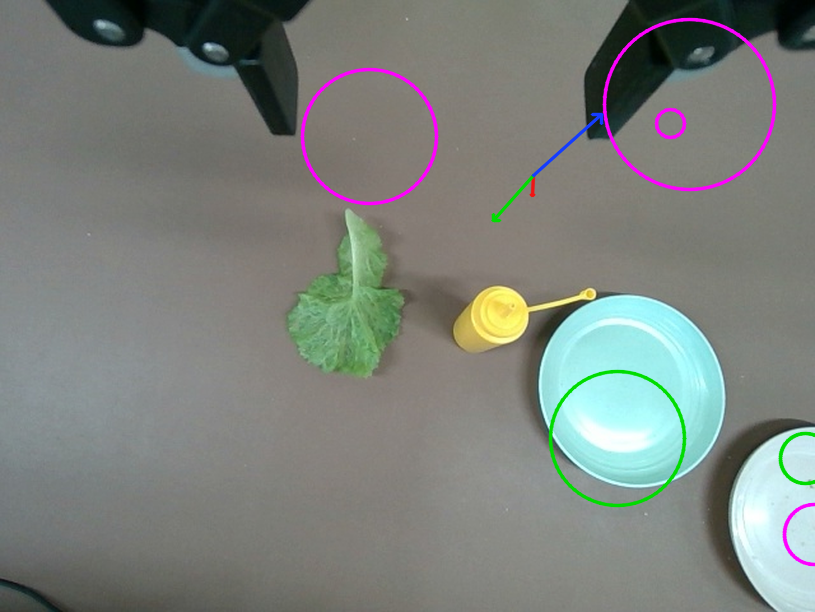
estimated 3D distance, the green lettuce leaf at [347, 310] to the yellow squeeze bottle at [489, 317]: 18.0 cm
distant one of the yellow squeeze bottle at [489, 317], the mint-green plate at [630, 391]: the mint-green plate
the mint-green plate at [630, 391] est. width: 20.0 cm
